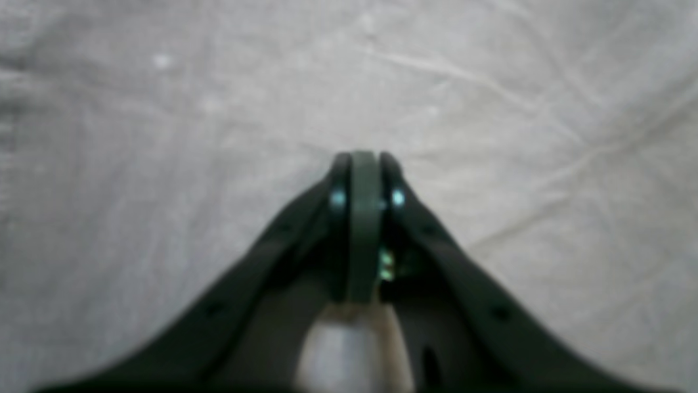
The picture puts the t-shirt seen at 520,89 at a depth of 16cm.
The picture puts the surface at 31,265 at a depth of 13cm.
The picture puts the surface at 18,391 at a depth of 13cm.
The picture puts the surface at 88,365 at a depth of 13cm.
